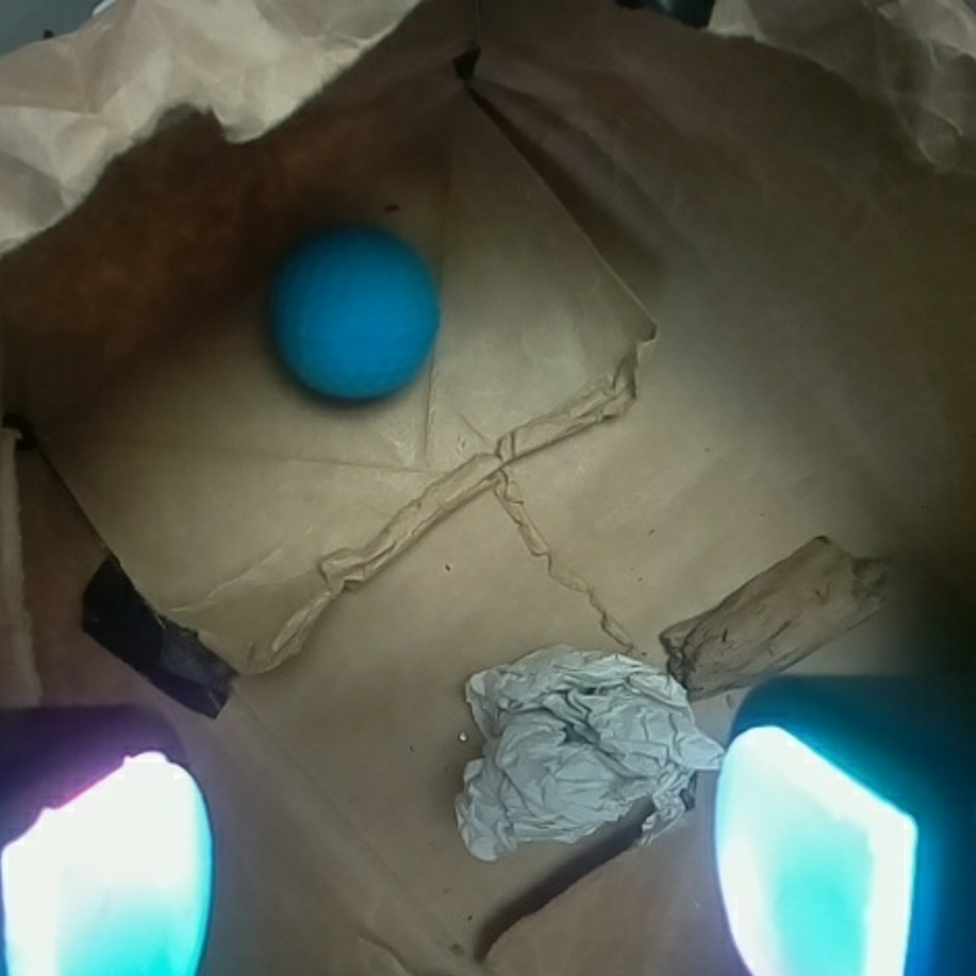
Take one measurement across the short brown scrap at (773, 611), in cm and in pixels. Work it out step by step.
Physical size ≈ 2.5 cm
Edges: (753, 578), (802, 659)
Size in pixels = √((802 - 753)² + (659 - 578)²) = 95 px
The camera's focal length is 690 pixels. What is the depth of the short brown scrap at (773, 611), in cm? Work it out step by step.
Depth = focal length · physical size / size in pixels = 690 · 2.5 / 95 = 18.2 cm
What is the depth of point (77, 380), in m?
0.181
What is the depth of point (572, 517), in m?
0.187
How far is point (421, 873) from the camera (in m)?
0.189
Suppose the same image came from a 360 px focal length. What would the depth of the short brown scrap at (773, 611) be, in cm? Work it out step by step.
Depth = focal length · physical size / size in pixels = 360 · 2.5 / 95 = 9.5 cm
